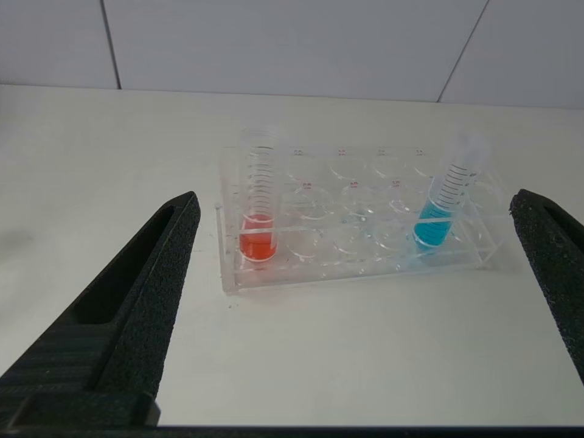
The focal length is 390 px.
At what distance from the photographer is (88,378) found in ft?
0.212

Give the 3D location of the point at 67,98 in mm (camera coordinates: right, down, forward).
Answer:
(-232, -126, 424)

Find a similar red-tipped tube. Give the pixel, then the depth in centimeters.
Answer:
[258,206], 30.1 centimeters

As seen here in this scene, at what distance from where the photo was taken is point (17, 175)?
0.353 meters

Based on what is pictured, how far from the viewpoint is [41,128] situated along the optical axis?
392mm

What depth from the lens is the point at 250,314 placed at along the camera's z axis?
307mm

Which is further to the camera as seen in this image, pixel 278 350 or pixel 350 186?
pixel 350 186

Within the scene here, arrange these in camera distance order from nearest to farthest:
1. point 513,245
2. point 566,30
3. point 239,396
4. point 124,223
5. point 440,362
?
1. point 239,396
2. point 440,362
3. point 124,223
4. point 513,245
5. point 566,30

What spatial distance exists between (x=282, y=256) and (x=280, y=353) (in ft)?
0.261

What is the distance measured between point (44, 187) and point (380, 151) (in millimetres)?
334

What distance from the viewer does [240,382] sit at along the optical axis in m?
0.274

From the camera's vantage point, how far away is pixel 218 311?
305mm

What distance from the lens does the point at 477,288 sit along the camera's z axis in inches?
13.94

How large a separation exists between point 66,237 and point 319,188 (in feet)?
0.732

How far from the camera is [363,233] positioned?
1.198 feet

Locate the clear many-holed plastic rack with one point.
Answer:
(358, 267)

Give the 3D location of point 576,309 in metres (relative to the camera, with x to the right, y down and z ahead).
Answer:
(0.063, 0.020, 0.082)

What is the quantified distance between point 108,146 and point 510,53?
500 millimetres

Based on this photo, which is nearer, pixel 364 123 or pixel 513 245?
pixel 513 245
